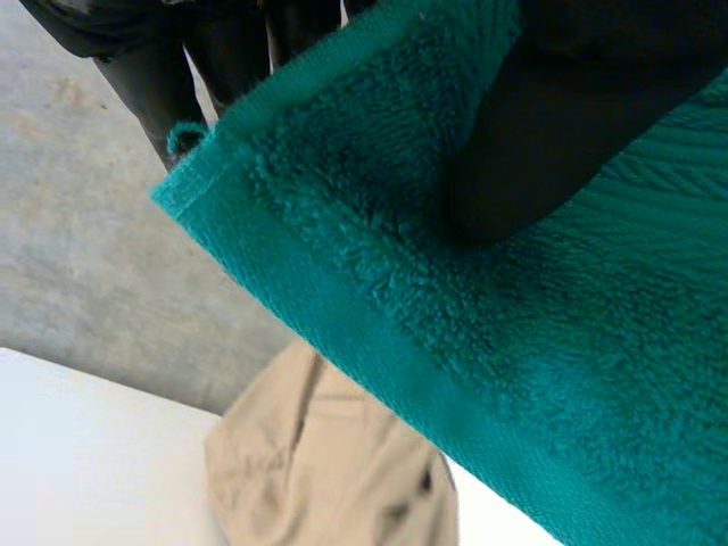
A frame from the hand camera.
Of the two, pixel (319, 457) and pixel (279, 383), the farther is pixel (279, 383).
The z-distance from the camera to pixel (487, 513) is 8 inches.
Pixel (84, 234) has a depth from the camera of 21 inches.
Between pixel (102, 346) and pixel (152, 518), the one that lies farther from the camera is pixel (102, 346).
